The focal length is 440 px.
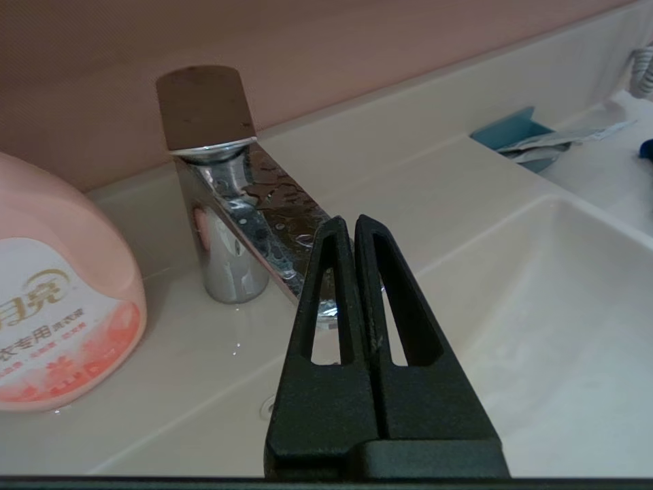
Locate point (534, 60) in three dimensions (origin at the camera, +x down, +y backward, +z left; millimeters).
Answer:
(-190, -461, -214)

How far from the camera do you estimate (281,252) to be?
0.18 m

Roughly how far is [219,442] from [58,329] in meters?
0.13

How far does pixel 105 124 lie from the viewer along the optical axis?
0.26 m

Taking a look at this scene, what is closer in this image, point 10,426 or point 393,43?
point 10,426

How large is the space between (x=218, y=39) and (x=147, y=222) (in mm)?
130

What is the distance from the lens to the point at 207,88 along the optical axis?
8.02 inches

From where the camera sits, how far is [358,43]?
1.126 ft

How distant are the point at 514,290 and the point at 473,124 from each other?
0.17 meters

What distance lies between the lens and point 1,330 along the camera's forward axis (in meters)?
0.21

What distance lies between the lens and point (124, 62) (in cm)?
25.2

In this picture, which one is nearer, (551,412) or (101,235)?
(101,235)

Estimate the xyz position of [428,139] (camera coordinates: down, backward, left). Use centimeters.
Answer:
(-10.2, -43.2, -9.8)

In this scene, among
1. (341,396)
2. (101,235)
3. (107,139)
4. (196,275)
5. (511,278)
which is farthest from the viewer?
(511,278)

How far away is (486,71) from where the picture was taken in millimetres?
427

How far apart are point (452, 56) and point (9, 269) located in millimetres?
385

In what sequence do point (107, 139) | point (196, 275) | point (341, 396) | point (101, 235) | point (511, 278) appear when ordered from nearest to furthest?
point (341, 396) < point (101, 235) < point (107, 139) < point (196, 275) < point (511, 278)

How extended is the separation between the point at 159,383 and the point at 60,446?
0.06 metres

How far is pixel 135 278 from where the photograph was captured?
0.871 ft

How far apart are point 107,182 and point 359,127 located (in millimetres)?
202

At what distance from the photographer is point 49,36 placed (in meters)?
0.22

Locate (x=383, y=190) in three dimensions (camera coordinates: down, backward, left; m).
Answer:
(-0.050, -0.411, -0.052)
